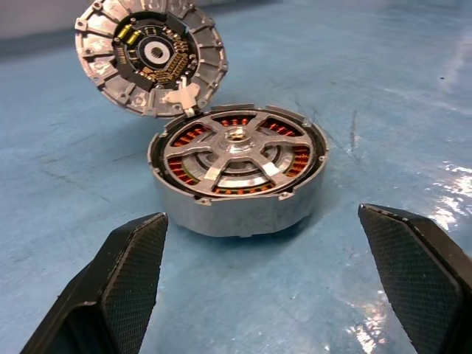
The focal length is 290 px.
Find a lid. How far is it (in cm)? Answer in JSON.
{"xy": [151, 54], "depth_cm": 18.5}
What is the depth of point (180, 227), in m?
0.154
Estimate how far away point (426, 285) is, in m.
0.070
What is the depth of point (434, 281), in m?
0.067
